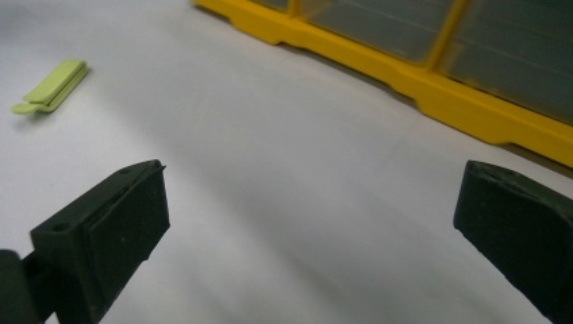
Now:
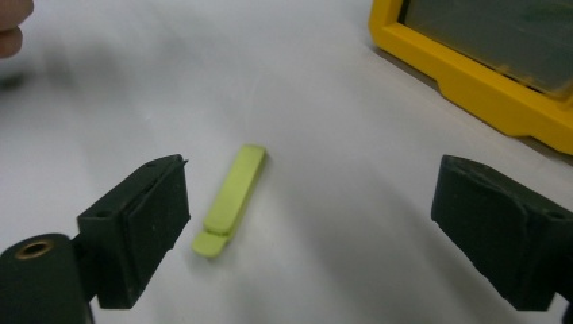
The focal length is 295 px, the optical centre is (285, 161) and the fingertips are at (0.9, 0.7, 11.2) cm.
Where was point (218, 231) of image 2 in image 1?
[33, 100]
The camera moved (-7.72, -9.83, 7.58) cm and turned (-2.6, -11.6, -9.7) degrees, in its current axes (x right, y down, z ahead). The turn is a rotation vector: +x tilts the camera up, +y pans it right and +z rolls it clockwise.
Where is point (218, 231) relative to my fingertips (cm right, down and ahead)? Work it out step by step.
Match in image 1: (33, 100)
Lens distortion: small
Corrected for the turn = (33, 100) rotated by (2.6, 11.6, 9.7) degrees = (132, 63)
Shift in y = 63 - 231 = -168 px
Pixels from centre = 63 - 161 = -98 px
Depth = (focal length × move down - pixels from centre × move ahead) / shift = (295 × (-9.83) - (-98) × 7.58) / (-168) = (-2899.85 - (-742.84)) / (-168) = -2157.01 / (-168) = 12.8 cm
Right of the camera = (x - centre x) × depth / focal length = (218 - 285) × 12.8 / 295 = -2.9 cm
Down from the camera = (y - centre y) × depth / focal length = (231 - 161) × 12.8 / 295 = 3.0 cm
Offset = (right, down, depth) - fingertips = (-2.9, 3.0, 12.8) - (0.9, 0.7, 11.2) = (-3.8, 2.3, 1.6) cm
Between the fingers? no
